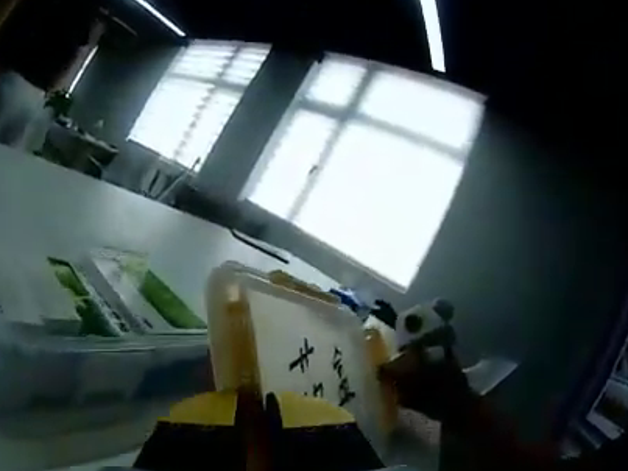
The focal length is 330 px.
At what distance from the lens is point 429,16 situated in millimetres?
1663

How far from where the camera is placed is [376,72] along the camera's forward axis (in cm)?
269.3

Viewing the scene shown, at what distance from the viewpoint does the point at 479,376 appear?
3.084 ft

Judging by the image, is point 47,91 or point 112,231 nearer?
point 112,231

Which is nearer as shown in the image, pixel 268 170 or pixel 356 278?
pixel 356 278

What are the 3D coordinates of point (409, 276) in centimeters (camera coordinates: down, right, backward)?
(29.5, 69.5, -231.0)

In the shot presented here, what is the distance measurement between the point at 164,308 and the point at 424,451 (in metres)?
0.386

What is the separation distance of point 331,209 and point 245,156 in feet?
3.419

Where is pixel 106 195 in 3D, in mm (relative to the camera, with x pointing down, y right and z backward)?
(-114, -576, -786)

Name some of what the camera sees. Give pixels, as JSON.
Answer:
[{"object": "clear storage tray", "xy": [83, 342]}]

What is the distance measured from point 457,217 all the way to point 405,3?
5.829ft

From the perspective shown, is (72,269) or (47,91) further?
(47,91)

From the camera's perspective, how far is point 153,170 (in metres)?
2.781

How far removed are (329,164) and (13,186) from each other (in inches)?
96.91

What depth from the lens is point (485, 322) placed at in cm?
202.6

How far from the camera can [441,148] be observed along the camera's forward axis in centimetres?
237.3

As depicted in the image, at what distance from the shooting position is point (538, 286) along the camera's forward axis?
6.262ft

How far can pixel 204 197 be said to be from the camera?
291.0cm
